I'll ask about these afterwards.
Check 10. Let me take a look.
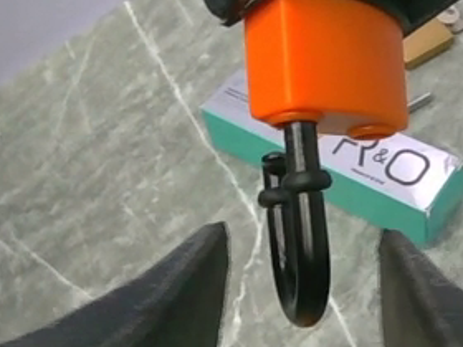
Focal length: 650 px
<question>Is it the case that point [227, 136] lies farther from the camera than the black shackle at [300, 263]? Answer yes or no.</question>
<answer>yes</answer>
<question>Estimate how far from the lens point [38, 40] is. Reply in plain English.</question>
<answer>I'd estimate 63.0 cm.</answer>
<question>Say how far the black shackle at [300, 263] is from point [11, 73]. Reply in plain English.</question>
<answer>My estimate is 55.5 cm.</answer>
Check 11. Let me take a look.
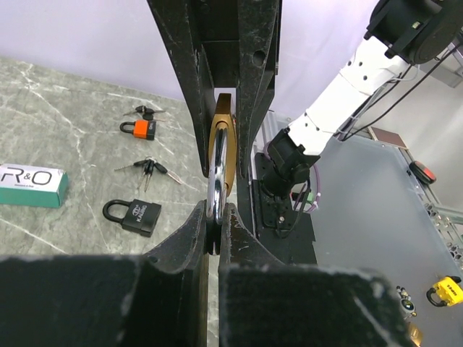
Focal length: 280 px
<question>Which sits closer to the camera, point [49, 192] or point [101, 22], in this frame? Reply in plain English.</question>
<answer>Going with point [49, 192].</answer>
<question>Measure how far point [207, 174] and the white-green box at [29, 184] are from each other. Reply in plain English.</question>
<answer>Best guess: 35.2 cm.</answer>
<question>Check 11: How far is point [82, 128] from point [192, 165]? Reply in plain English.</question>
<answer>Around 23.1 cm, point to point.</answer>
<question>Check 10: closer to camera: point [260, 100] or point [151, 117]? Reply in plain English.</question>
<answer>Point [260, 100] is closer.</answer>
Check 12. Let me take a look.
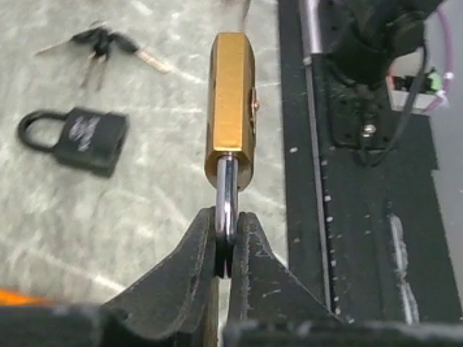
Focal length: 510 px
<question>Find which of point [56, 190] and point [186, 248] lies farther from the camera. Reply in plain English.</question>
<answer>Point [56, 190], it's more distant.</answer>
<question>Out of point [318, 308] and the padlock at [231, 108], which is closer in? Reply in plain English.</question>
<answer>That would be point [318, 308].</answer>
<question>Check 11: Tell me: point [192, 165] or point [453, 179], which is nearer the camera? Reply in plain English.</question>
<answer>That's point [192, 165].</answer>
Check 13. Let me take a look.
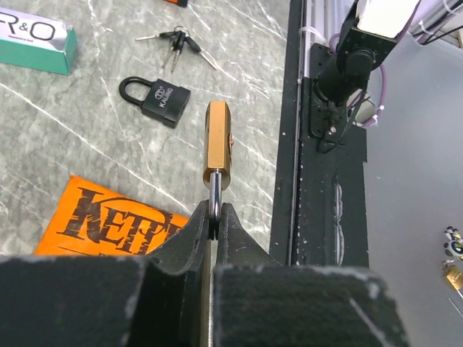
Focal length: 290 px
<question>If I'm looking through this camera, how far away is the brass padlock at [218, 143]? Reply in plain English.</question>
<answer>Close to 11.6 cm.</answer>
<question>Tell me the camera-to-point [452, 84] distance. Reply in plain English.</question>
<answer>64.5 cm, roughly.</answer>
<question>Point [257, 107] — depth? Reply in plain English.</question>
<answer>It's roughly 44.8 cm from the lens.</answer>
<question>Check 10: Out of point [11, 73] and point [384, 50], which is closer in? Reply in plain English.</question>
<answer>Point [384, 50] is in front.</answer>
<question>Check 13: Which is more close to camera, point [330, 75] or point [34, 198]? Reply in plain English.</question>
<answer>It looks like point [34, 198] is nearer.</answer>
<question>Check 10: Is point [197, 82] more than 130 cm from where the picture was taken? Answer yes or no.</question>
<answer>no</answer>
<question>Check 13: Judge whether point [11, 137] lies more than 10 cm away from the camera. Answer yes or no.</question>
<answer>yes</answer>
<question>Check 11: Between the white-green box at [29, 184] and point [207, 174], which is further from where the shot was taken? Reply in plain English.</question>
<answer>It would be the white-green box at [29, 184].</answer>
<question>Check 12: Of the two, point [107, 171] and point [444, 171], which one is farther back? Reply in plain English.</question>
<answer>My answer is point [444, 171].</answer>
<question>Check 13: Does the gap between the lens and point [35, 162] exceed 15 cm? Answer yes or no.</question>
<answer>yes</answer>
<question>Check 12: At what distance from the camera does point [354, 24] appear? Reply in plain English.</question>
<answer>The camera is 47.3 cm from point [354, 24].</answer>
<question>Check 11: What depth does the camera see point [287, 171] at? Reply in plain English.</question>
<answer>It's roughly 53.0 cm from the lens.</answer>
